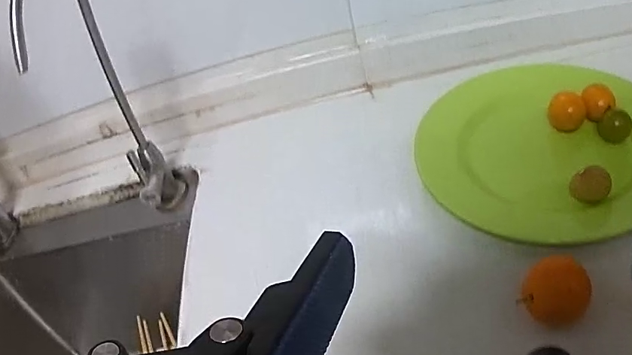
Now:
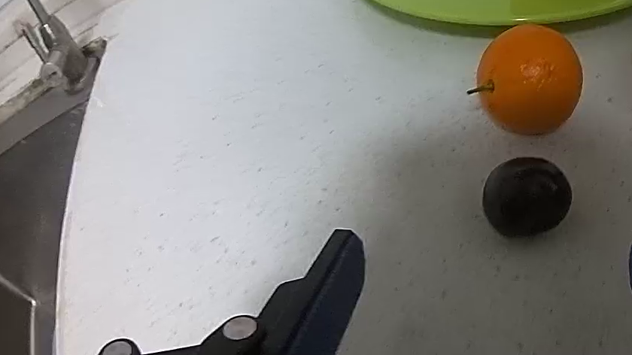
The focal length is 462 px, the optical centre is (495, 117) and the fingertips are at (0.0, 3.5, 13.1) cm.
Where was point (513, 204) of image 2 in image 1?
out of view
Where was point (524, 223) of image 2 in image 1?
out of view
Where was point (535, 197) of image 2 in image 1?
out of view
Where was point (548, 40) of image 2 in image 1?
[572, 270]
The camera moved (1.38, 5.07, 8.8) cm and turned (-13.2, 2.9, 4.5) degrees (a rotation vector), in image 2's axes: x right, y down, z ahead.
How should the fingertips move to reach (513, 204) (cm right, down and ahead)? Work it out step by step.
In image 1: out of view, so can't triangulate
Depth by eye ≈ 13.7 cm
Right of the camera = (x - centre x) × depth / focal length = (513 - 495) × 13.7 / 462 = 0.5 cm
Down from the camera = (y - centre y) × depth / focal length = (204 - 117) × 13.7 / 462 = 2.6 cm
Offset = (right, down, depth) - fingertips = (0.5, 2.6, 13.7) - (0.0, 3.5, 13.1) = (0.5, -0.9, 0.6) cm
Between the fingers? maybe
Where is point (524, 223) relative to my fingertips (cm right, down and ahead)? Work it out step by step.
In image 1: out of view, so can't triangulate
Depth by eye ≈ 13.8 cm
Right of the camera = (x - centre x) × depth / focal length = (524 - 495) × 13.8 / 462 = 0.9 cm
Down from the camera = (y - centre y) × depth / focal length = (223 - 117) × 13.8 / 462 = 3.2 cm
Offset = (right, down, depth) - fingertips = (0.9, 3.2, 13.8) - (0.0, 3.5, 13.1) = (0.9, -0.3, 0.7) cm
Between the fingers? maybe
